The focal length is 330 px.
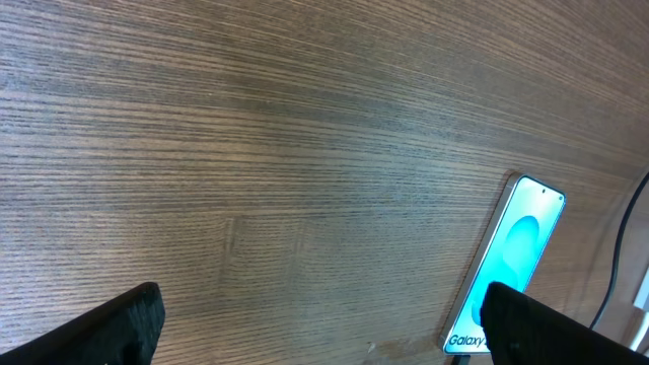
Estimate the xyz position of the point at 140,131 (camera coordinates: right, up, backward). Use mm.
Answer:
(-71, 20, -125)

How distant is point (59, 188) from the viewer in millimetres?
119

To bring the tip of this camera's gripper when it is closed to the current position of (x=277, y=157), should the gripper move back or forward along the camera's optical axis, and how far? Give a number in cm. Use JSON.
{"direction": "forward", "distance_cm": 5.8}

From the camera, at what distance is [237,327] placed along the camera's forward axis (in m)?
0.17

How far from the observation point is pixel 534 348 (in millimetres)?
73

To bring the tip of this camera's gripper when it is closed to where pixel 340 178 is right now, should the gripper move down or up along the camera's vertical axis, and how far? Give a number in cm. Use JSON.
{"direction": "up", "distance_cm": 3.6}

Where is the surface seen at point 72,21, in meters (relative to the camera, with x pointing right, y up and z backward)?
(-0.084, 0.054, -0.108)

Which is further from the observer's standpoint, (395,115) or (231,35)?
(395,115)

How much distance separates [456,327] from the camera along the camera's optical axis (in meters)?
0.24

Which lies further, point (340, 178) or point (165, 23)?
point (340, 178)

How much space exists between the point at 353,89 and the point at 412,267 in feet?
0.40

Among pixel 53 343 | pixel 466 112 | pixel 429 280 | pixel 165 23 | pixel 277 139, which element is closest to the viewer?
pixel 53 343

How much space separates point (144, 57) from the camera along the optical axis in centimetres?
12.0

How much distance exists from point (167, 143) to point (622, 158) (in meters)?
0.38

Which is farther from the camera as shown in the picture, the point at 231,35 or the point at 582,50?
the point at 582,50

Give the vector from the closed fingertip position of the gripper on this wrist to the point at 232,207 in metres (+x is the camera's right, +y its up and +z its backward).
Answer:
(-0.041, 0.023, -0.054)

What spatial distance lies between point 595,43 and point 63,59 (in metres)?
0.32

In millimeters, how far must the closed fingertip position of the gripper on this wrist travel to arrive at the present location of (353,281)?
103

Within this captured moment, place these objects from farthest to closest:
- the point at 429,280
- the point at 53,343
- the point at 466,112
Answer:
the point at 429,280
the point at 466,112
the point at 53,343

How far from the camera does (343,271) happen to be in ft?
0.62

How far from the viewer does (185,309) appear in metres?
0.15

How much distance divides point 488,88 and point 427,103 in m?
0.05

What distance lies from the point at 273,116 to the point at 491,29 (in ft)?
0.46

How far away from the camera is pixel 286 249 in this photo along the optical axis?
6.60 inches

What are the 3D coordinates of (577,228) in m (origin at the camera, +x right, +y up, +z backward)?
(0.231, -0.041, -0.299)

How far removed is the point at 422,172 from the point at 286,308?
10.9 centimetres

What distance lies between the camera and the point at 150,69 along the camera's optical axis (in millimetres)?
122
